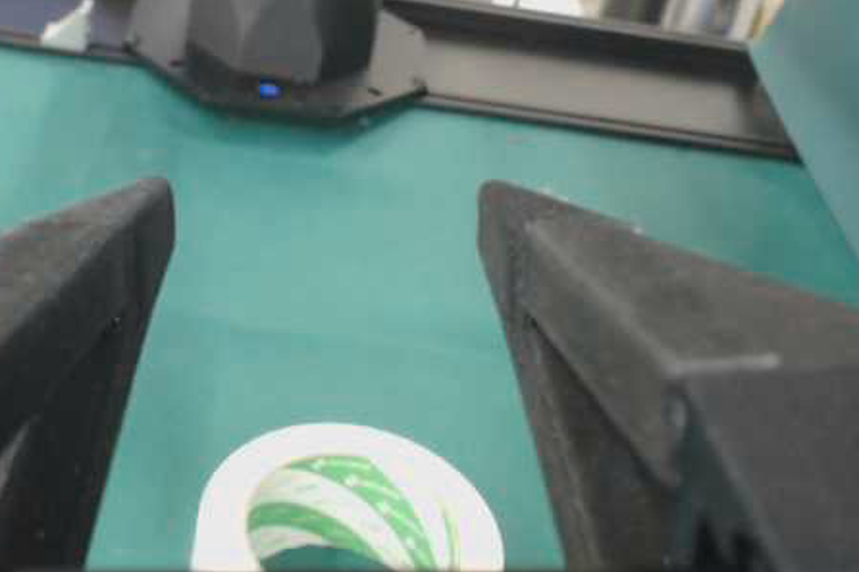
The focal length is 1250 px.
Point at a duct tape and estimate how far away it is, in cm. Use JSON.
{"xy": [347, 503], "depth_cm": 46.3}
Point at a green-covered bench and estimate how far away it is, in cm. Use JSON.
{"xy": [316, 245], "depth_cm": 65.5}
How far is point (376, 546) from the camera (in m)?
0.470
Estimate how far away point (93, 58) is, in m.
0.793
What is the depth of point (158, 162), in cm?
69.9
